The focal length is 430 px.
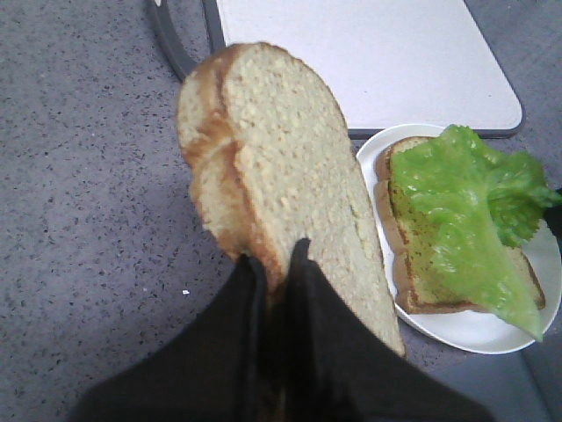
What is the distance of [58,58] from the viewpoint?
31.0 centimetres

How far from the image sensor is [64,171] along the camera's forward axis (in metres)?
0.272

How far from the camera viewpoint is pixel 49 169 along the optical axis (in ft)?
0.886

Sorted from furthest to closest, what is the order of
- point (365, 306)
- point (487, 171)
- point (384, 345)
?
point (487, 171), point (365, 306), point (384, 345)

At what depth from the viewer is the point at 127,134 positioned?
0.299 metres

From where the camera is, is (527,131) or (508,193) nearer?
(508,193)

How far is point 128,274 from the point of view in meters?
0.255

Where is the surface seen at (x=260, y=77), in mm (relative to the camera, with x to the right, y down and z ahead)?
(-7, -36, 138)

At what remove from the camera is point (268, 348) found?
0.357 feet

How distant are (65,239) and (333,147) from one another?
175mm

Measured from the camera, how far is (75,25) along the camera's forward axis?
32.9 centimetres

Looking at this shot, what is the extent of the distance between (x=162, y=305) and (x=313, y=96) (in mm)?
157

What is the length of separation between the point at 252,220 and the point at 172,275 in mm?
167

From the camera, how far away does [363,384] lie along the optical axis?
0.209 feet

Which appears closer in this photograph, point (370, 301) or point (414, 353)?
point (370, 301)

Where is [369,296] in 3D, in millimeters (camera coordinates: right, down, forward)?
(33, 39, 162)

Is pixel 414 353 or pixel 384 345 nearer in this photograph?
pixel 384 345

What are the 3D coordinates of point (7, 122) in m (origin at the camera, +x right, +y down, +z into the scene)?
(-0.174, -0.044, 0.276)

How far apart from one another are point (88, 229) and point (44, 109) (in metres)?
0.092

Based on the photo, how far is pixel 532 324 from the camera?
0.851 ft

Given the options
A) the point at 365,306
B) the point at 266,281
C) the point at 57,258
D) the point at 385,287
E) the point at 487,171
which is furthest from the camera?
the point at 487,171

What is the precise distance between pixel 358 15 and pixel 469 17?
15.4 centimetres
